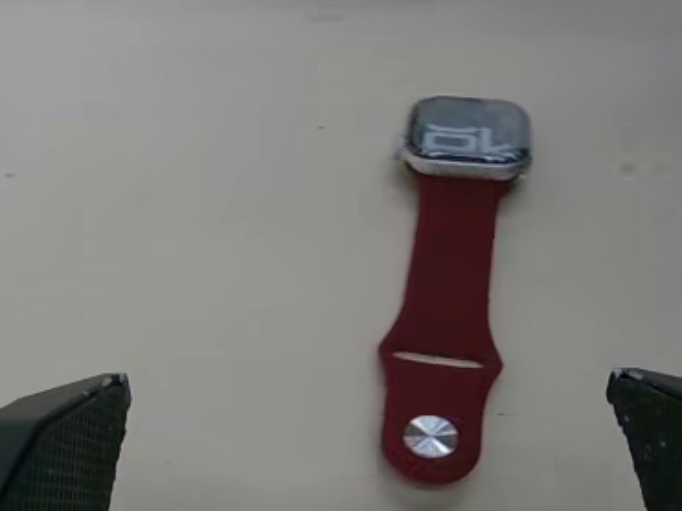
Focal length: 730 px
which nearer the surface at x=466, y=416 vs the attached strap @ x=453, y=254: the surface at x=466, y=416
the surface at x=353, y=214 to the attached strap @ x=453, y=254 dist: 1.2 inches
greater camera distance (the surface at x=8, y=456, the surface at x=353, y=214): the surface at x=353, y=214
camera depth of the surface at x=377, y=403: 5.8 inches
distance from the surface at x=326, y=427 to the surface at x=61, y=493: 3.0 inches
